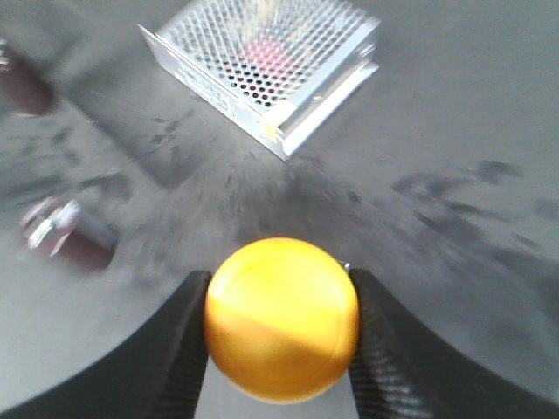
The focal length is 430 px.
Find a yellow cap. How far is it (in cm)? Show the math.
Location: (282, 309)
Endpoints: (205, 320), (358, 320)
Size in the image = 358 - 205 = 153 px
Physical size ~ 3.6 cm
Depth = focal length * physical size / size in the image = 430 * 3.6 / 153 = 10.1 cm
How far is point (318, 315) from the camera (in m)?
0.102
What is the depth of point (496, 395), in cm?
6.4
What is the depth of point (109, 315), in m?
0.275
